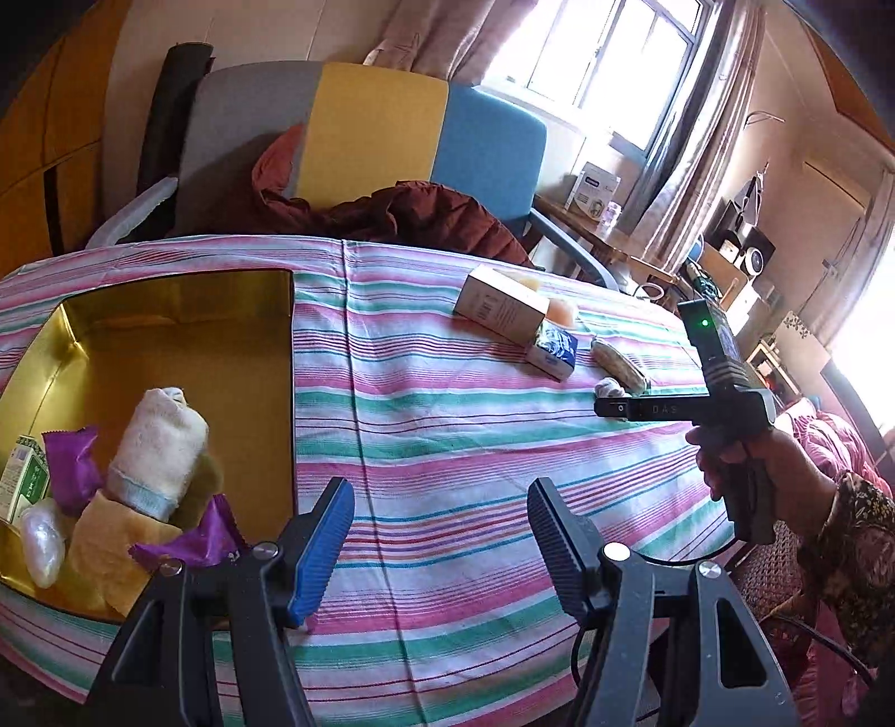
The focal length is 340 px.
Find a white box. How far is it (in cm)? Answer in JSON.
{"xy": [492, 298], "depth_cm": 37.1}
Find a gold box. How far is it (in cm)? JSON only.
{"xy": [210, 334], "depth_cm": 26.2}
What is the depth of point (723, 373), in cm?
19.7
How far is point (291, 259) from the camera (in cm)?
38.3
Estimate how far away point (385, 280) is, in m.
0.402
